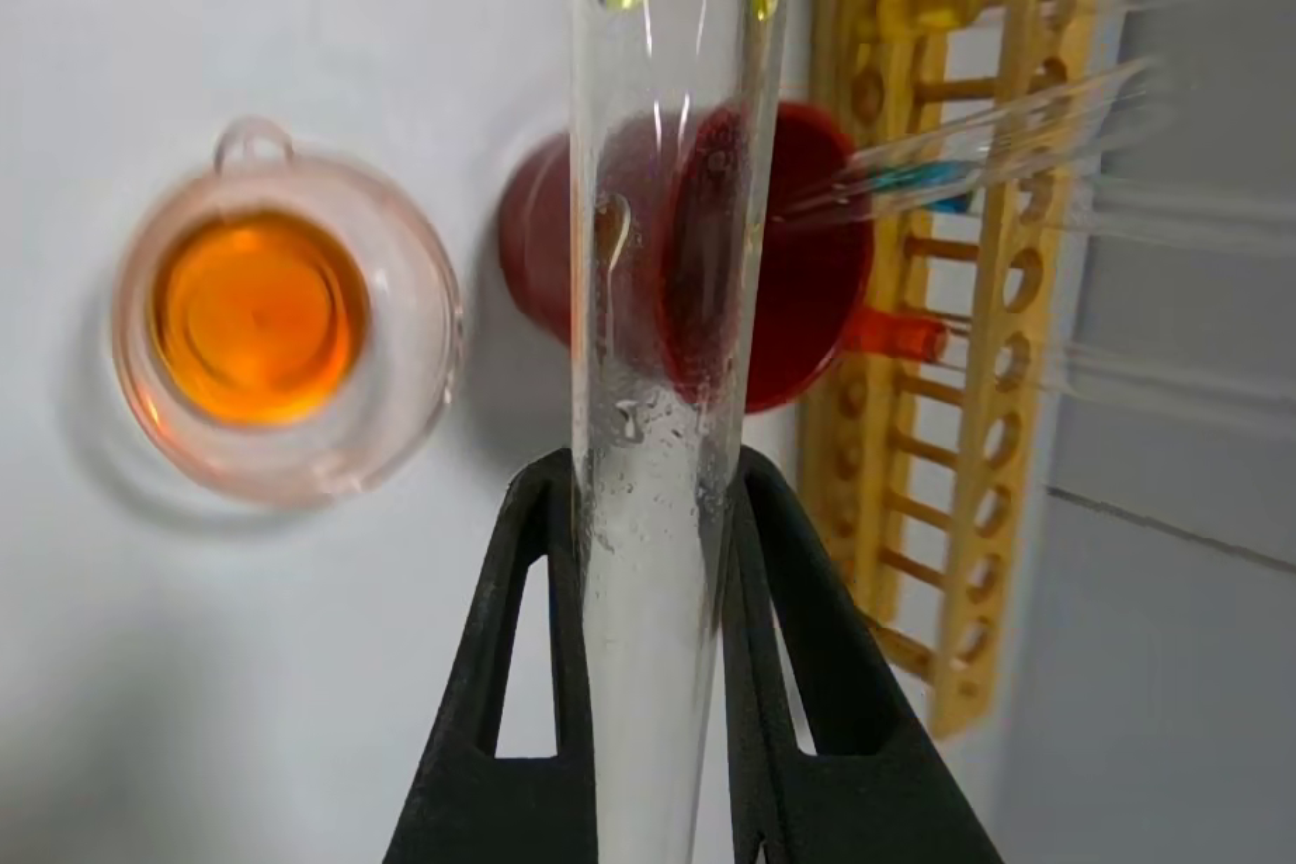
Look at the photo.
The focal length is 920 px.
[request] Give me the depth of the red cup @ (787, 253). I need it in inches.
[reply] 11.0 inches
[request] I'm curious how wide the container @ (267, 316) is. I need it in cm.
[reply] 10.3 centimetres
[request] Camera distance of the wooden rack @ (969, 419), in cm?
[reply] 32.9 centimetres
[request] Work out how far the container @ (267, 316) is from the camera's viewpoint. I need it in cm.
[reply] 26.1 centimetres
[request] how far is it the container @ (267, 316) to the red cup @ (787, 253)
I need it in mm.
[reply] 156 millimetres
